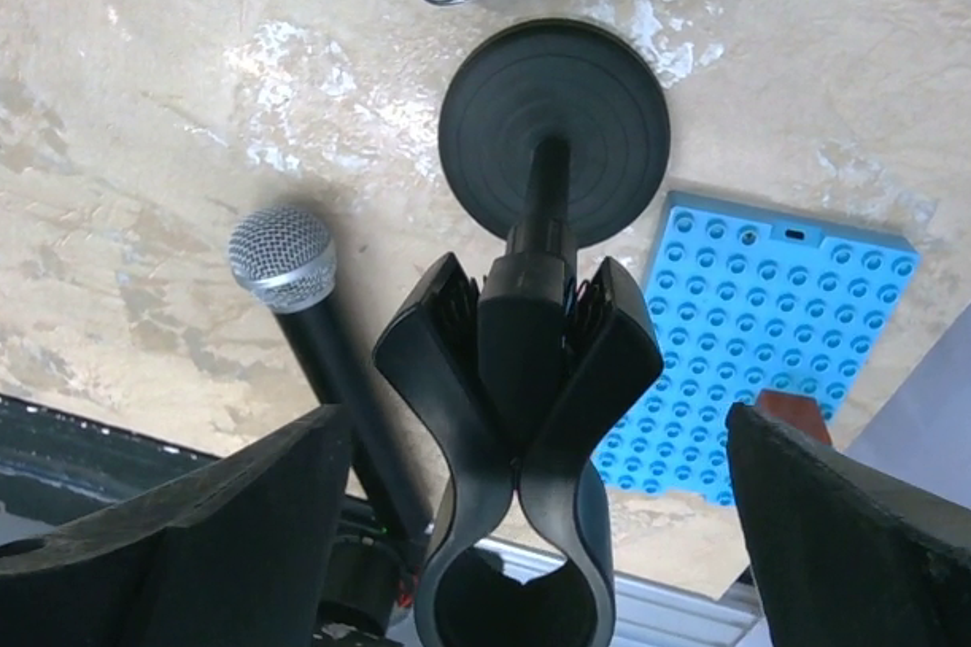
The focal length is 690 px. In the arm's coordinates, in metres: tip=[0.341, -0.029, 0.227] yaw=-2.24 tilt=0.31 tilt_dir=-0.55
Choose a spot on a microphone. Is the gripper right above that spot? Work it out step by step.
Microphone: pixel (283, 251)
Where the gripper would land: (533, 458)
Gap right in the image ≈ -0.128 m
Gap up in the image ≈ -0.028 m, ignoring height (the point only appears above the landing spot because of the viewpoint)
Image right, in the arm's axes = (cos(yaw), sin(yaw)) = (cos(-2.24), sin(-2.24)) = (-0.620, -0.784)
Image up, in the arm's axes = (-sin(yaw), cos(yaw)) = (0.784, -0.620)
Move = gap right · image right + gap up · image up = -0.128 · (-0.620, -0.784) + (-0.028) · (0.784, -0.620) = (0.057, 0.118) m
Goal = tip + move = (0.341, -0.029) + (0.057, 0.118) = (0.398, 0.089) m
Length of the move = √(0.057² + 0.118²) = 0.131 m
Lined up (within 0.02 m)? 0.131 ≥ 0.02, so no
